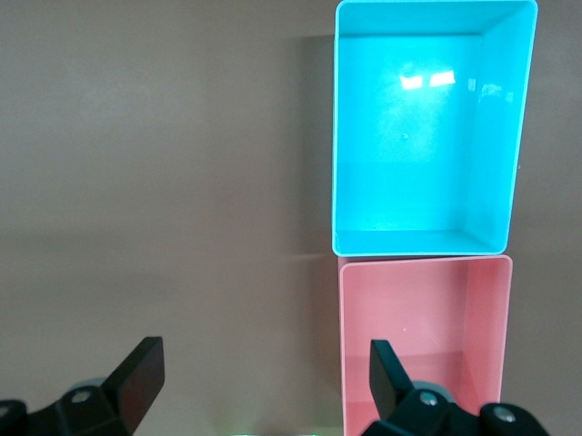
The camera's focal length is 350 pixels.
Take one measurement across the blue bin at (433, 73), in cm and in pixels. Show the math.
Physical size ≈ 25.1 cm
Opposite edges: (334, 126), (521, 129)
Apparent size = √((521 − 334)² + (129 − 126)²) = 187 px
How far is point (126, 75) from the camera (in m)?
0.526
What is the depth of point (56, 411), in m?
0.101
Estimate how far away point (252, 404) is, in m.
0.650
